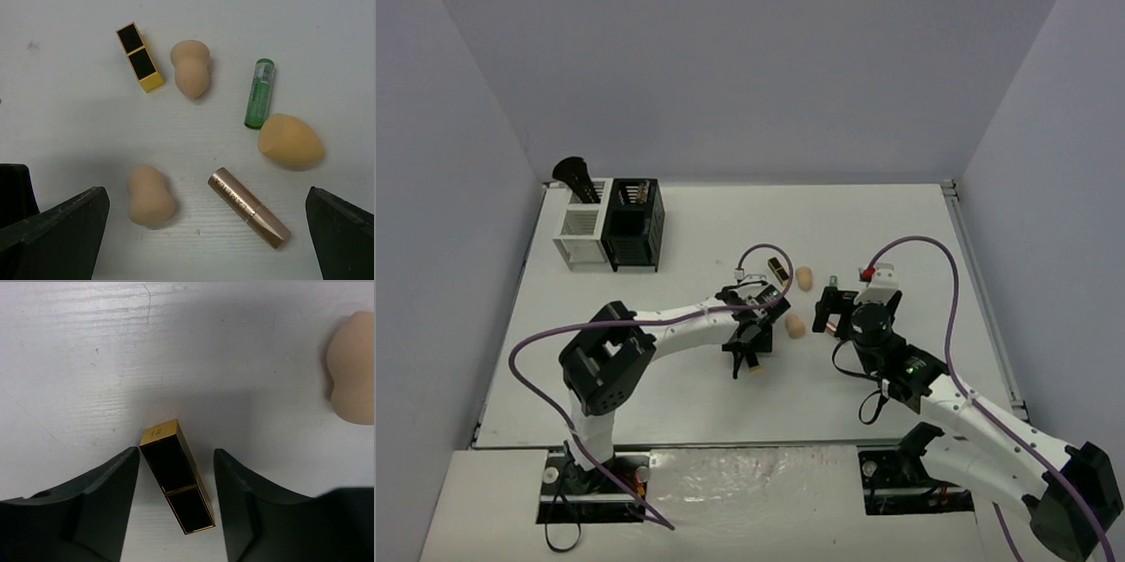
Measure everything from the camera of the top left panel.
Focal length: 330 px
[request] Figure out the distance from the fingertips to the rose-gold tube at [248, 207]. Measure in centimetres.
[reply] 12.7
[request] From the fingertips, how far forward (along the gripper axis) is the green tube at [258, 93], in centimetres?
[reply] 15.4
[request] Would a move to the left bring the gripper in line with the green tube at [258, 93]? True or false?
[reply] False
